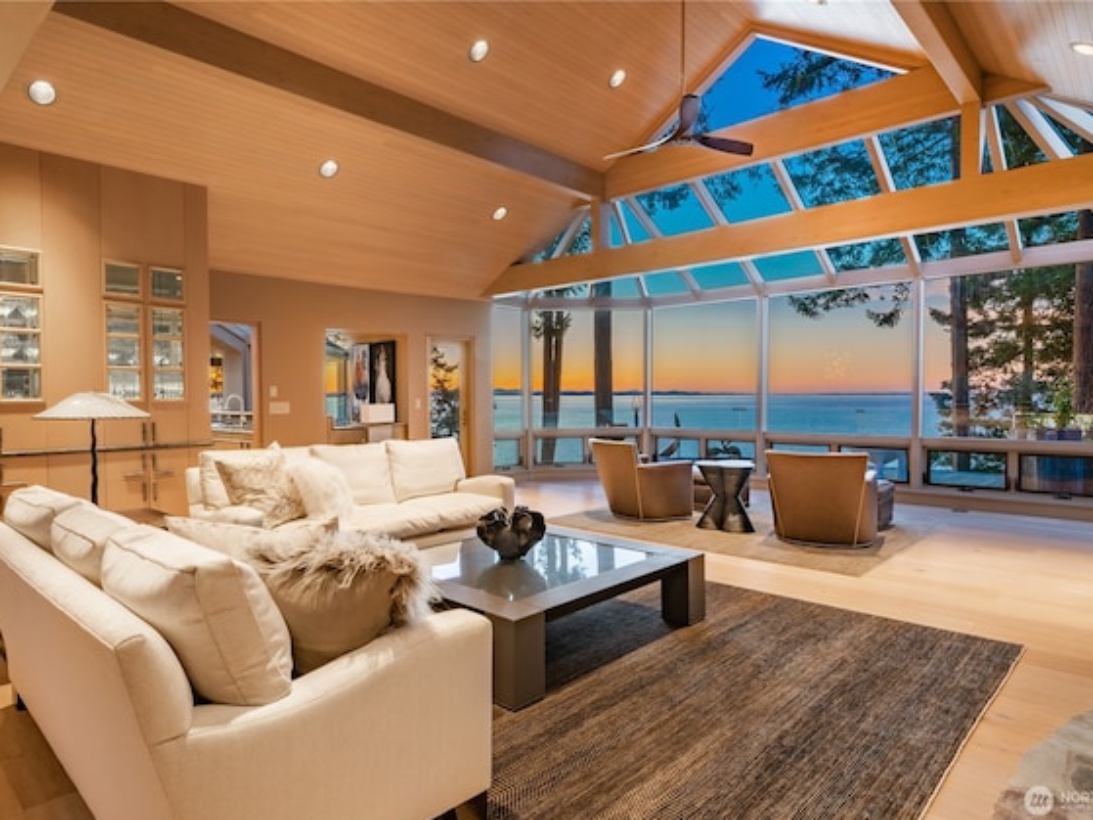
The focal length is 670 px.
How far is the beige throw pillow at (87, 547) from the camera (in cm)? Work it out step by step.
Endpoints: (118, 514), (81, 576)
Physical size ≈ 21.2 cm
Apparent size = sqrt((118 - 81)^2 + (576 - 514)^2) = 72 px
Distance from the camera = focal length * physical size / apparent size = 670 * 21.2 / 72 = 197.3 cm
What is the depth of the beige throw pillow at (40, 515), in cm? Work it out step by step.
Endpoints: (2, 510), (51, 544)
Physical size ≈ 20.6 cm
Apparent size = sqrt((51 - 2)^2 + (544 - 510)^2) = 60 px
Distance from the camera = focal length * physical size / apparent size = 670 * 20.6 / 60 = 230.0 cm
